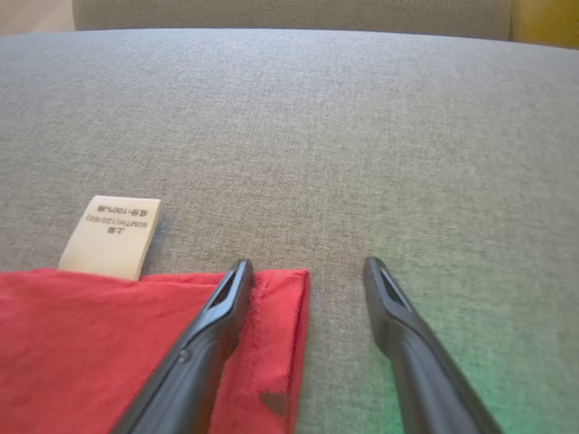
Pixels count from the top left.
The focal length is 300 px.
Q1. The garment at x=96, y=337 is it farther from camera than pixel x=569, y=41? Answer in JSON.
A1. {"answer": false}

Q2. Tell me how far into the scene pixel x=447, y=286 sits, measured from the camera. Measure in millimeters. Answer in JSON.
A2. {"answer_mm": 94}

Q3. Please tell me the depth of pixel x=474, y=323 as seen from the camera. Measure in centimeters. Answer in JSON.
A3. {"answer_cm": 8.7}

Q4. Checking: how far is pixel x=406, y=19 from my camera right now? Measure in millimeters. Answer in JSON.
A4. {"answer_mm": 325}

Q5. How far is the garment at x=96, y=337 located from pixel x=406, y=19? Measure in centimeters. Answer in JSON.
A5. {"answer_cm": 38.8}

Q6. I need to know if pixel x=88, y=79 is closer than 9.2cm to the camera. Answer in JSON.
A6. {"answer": false}

